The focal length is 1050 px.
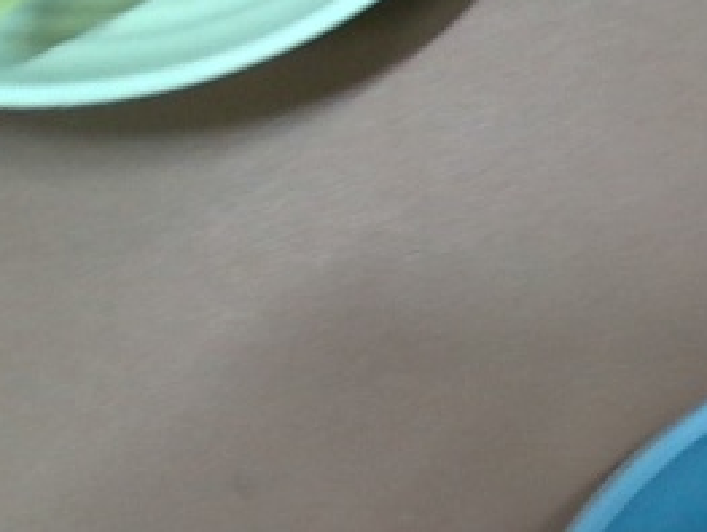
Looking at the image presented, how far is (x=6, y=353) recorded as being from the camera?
20.1cm

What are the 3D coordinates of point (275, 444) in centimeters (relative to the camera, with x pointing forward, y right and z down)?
(19.6, -1.4, 3.3)

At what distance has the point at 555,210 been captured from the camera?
19.3cm

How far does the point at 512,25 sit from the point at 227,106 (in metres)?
0.054

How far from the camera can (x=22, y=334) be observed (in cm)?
20.1

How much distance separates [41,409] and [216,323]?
0.035 metres

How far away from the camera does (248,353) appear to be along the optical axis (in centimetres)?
19.7

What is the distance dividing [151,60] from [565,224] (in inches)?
2.99

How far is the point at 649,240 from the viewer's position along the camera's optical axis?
0.191m

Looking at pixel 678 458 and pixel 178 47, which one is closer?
pixel 678 458

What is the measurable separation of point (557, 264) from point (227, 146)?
0.209 feet

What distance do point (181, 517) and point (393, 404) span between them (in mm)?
44

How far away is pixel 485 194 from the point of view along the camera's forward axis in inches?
7.65

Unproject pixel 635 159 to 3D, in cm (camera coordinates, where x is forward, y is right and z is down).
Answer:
(19.2, 5.3, -2.0)

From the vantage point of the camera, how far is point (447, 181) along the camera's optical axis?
0.640ft

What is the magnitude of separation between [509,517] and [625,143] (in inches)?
2.89

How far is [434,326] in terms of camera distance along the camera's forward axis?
0.637ft

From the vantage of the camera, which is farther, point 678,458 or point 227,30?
point 227,30

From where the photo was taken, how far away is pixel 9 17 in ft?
0.618

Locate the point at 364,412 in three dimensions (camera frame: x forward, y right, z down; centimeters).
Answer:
(19.5, 0.2, 2.7)
